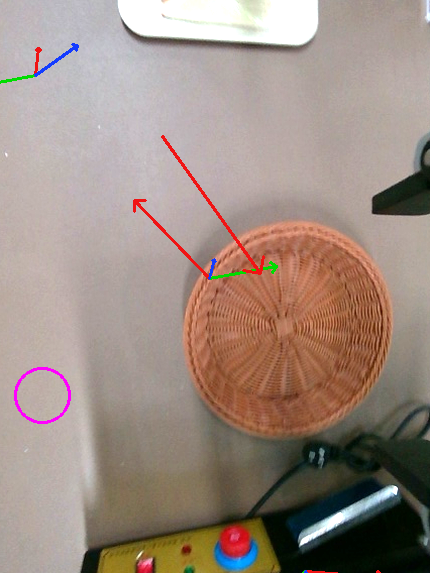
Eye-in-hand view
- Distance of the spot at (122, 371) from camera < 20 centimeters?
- No
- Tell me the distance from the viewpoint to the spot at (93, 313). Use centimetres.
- Around 53.5 centimeters
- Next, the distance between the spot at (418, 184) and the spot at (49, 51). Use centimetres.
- Around 51.9 centimeters
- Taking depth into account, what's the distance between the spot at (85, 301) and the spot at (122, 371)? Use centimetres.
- Around 11.1 centimeters
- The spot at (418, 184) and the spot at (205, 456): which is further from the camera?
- The spot at (205, 456)
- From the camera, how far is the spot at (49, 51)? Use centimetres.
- Around 48.4 centimeters
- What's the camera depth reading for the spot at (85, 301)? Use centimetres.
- Around 53.2 centimeters
